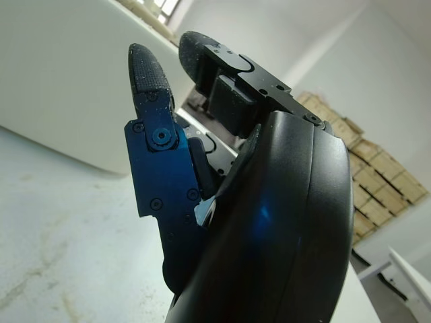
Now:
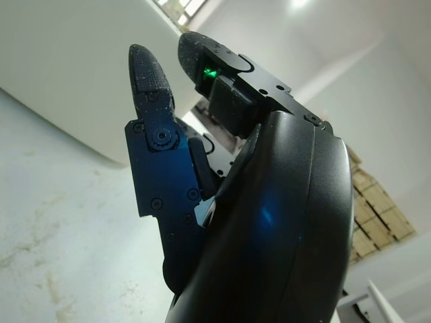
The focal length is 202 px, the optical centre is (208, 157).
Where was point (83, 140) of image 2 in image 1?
[78, 157]
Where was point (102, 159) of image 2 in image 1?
[100, 172]
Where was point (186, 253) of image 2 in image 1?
on the gripper
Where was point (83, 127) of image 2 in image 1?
[76, 143]
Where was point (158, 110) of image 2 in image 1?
on the gripper
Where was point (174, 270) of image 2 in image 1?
on the gripper
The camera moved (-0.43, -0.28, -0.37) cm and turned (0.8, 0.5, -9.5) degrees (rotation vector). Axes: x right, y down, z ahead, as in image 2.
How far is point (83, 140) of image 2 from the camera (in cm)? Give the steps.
Same point in image 1: (78, 157)
Lens distortion: small
Corrected for the turn = (78, 157) rotated by (-0.8, -0.5, 9.5) degrees = (77, 138)
Shift in x = 77 − 83 = -6 px, too small to triangulate
Estimated depth ≈ 24.4 cm
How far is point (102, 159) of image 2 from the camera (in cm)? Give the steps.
Same point in image 1: (100, 172)
Lens distortion: small
Corrected for the turn = (100, 172) rotated by (-0.8, -0.5, 9.5) degrees = (96, 157)
Shift in x = 96 − 102 = -6 px, too small to triangulate
Estimated depth ≈ 25.6 cm
